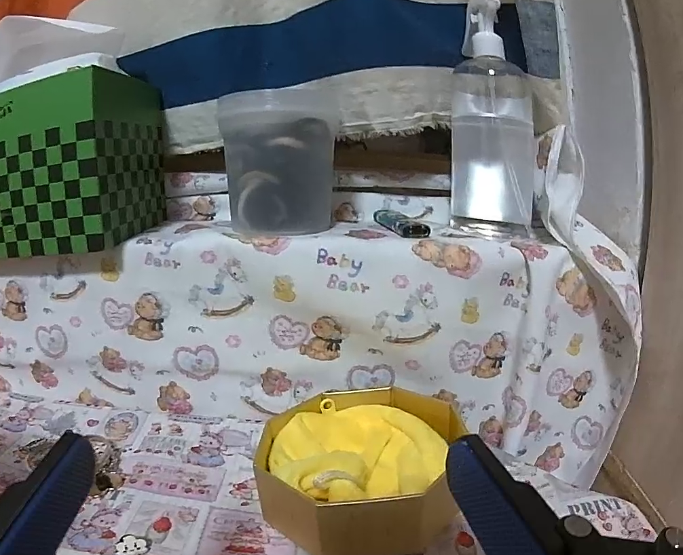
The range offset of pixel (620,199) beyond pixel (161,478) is 8 cm.
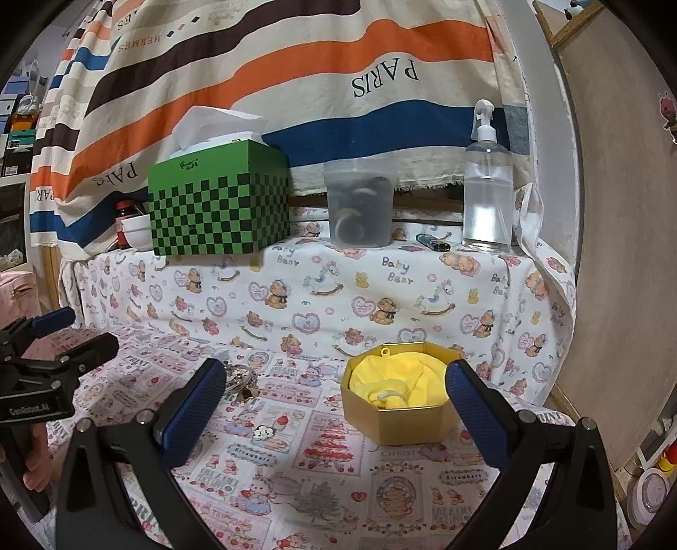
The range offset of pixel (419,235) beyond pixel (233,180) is 9 cm.
